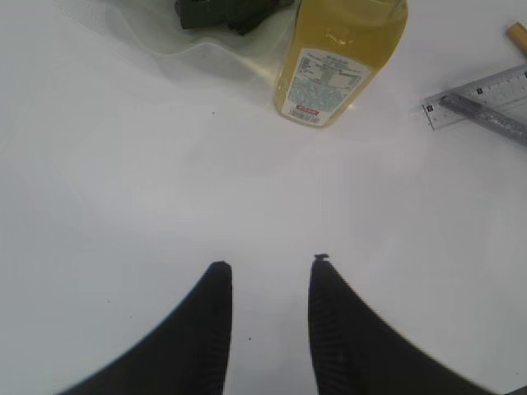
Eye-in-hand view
> Sideways and up-down adjustment to point the claw at the yellow bottle, in m?
right by 0.041, then up by 0.067
> Please say if the ruler at pixel (502, 90) is on the left or right of the tool.
right
> Along the gripper frame's vertical axis, how far is the ruler at pixel (502, 90) from where the gripper points, in m?
up by 0.019
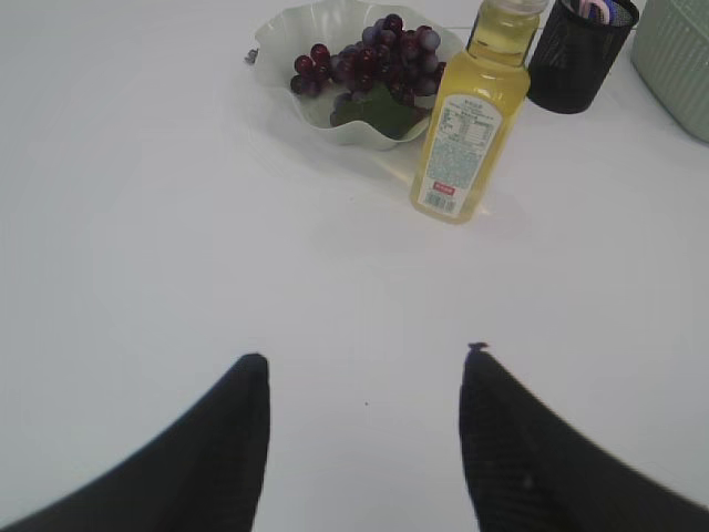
> Sideways and up-down adjustment to point the claw at the bottle, in m?
right by 0.083, then up by 0.040
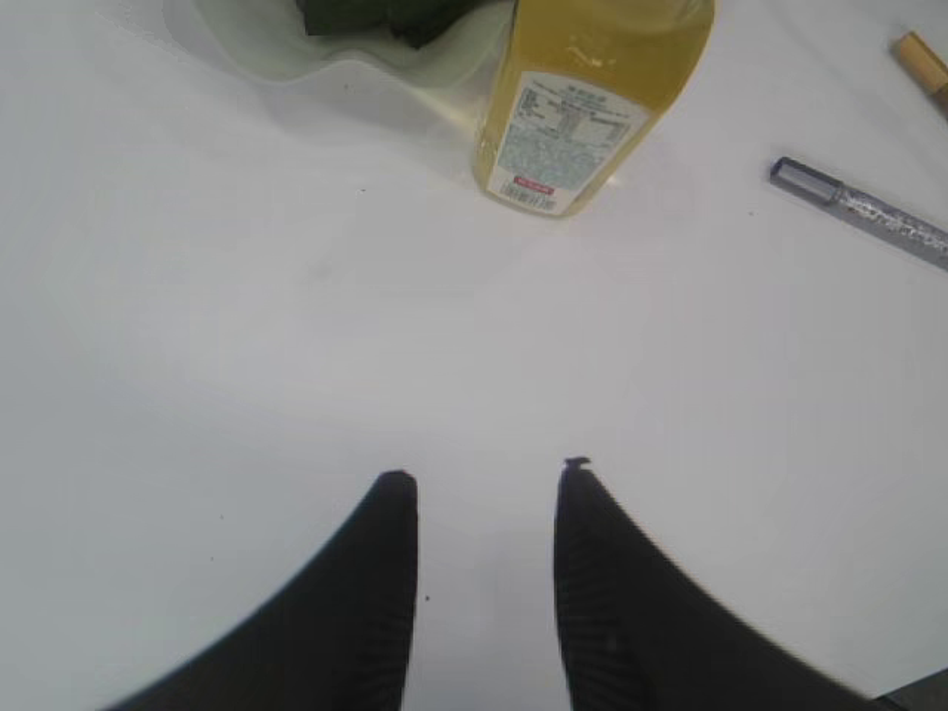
> Sideways and up-down adjustment to point the claw at the bottle at pixel (590, 73), in m?
right by 0.032, then up by 0.066
